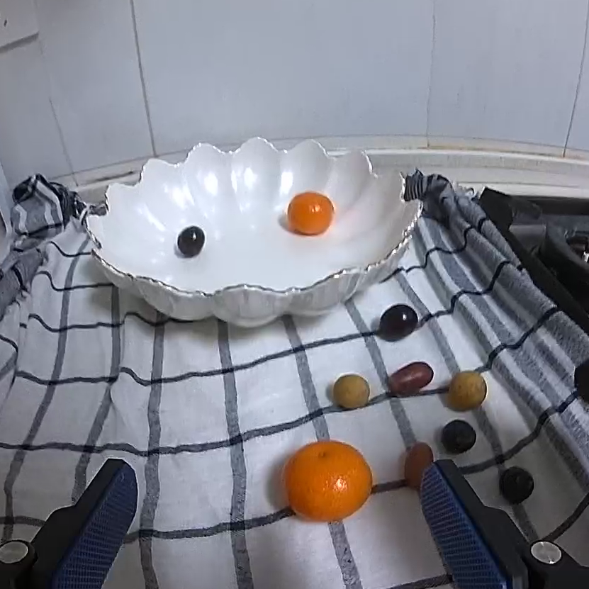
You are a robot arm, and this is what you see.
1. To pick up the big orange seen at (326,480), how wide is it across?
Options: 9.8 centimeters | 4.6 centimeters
4.6 centimeters
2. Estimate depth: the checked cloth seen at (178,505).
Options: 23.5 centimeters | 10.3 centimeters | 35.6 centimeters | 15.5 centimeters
23.5 centimeters
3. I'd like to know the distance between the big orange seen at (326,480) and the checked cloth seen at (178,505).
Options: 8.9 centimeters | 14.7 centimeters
8.9 centimeters
